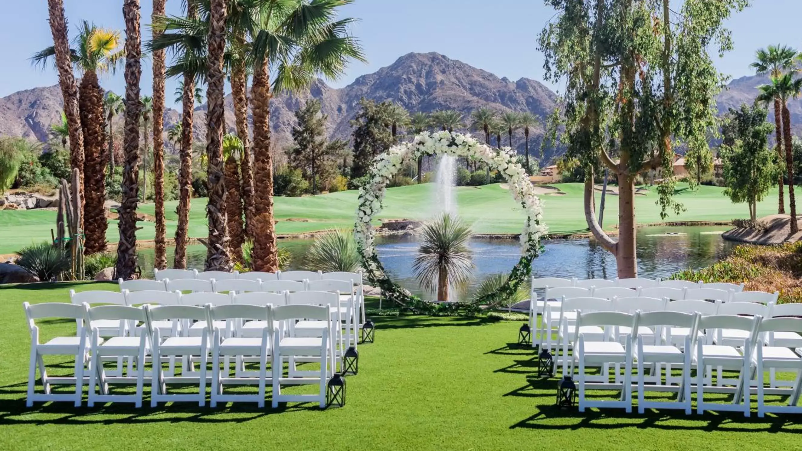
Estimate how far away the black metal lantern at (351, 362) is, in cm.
814.1
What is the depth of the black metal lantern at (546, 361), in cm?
833.6
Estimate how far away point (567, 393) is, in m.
6.836
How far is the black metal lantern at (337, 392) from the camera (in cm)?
689.1
